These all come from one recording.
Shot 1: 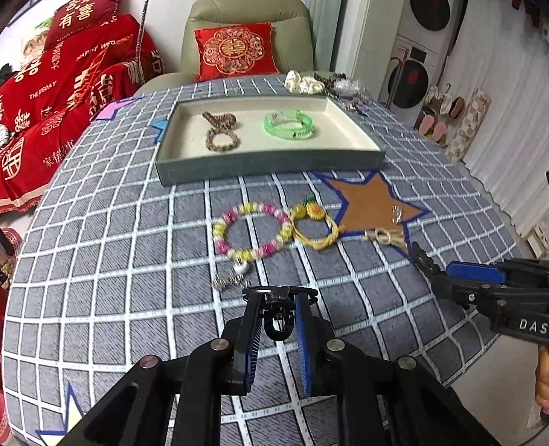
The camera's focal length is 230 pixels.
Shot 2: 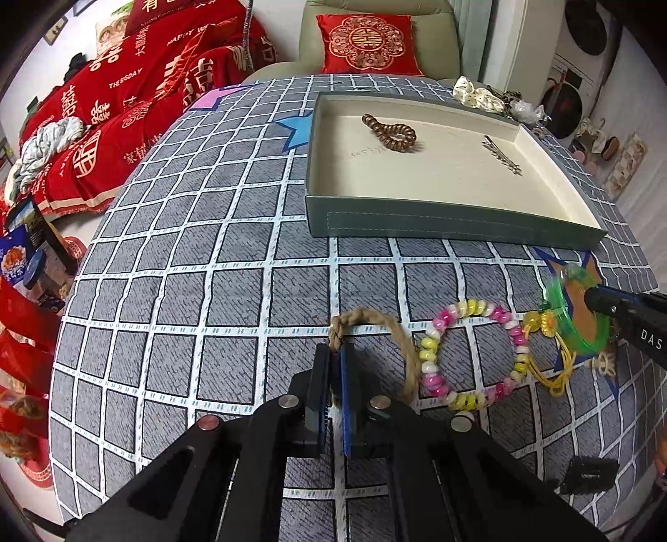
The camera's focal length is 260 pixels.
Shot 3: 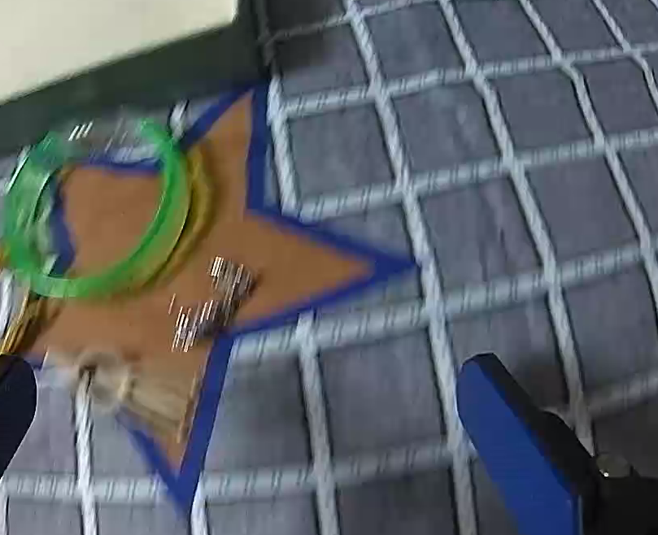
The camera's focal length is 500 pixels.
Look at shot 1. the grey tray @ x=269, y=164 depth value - 10.2 inches
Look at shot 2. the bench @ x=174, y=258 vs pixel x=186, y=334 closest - pixel x=186, y=334
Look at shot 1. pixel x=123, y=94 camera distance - 29.1 inches
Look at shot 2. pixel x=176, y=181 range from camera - 8.2 inches
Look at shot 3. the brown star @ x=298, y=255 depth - 6.3 inches
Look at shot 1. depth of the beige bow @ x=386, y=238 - 8.7 inches
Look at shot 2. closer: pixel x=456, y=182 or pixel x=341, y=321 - pixel x=341, y=321
